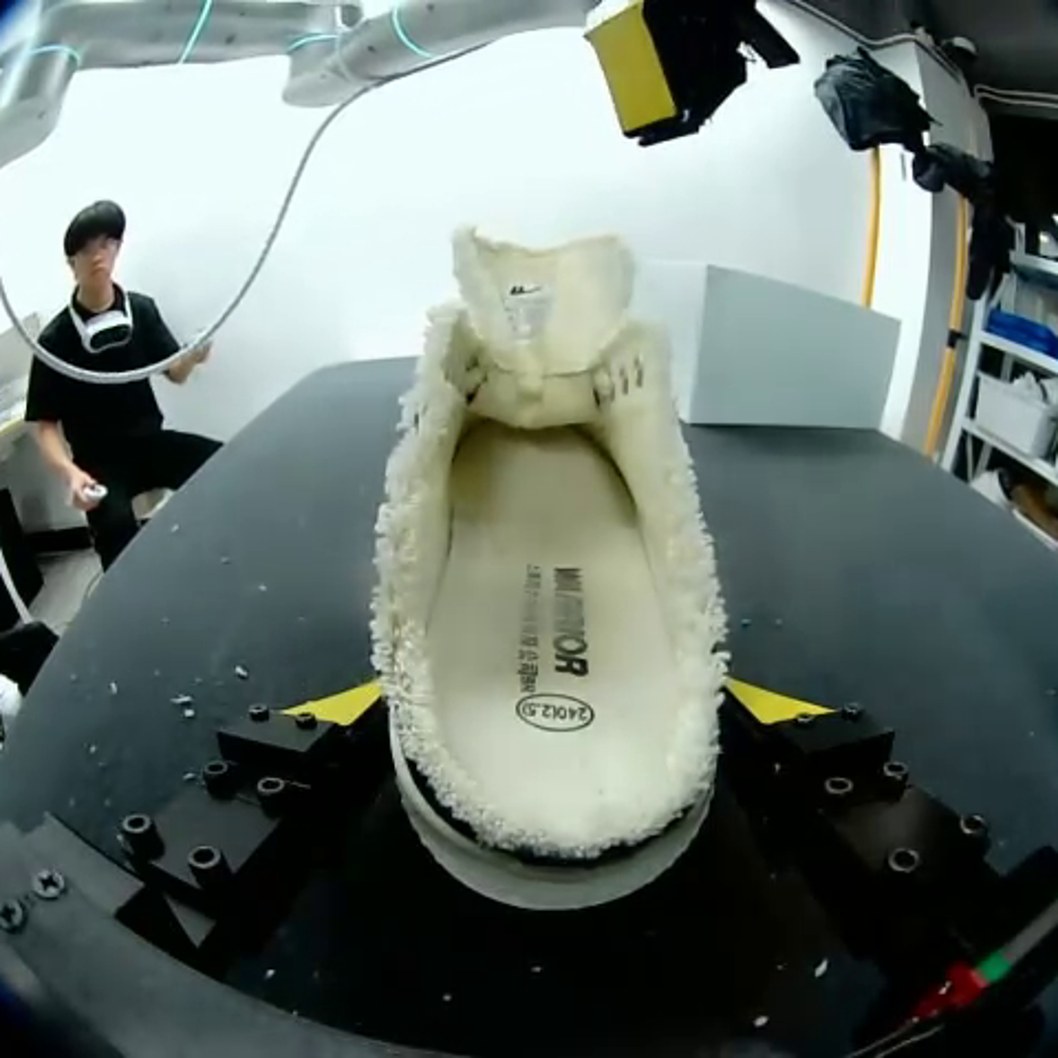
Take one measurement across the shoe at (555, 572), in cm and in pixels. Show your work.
Actual span ≈ 7.2 cm
Endpoints: (377, 564), (714, 580)
Apparent span = √((714 - 377)² + (580 - 564)²) = 337 px
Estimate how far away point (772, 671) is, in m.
0.143
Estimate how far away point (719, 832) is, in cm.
9.3
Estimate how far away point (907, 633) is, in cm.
15.6
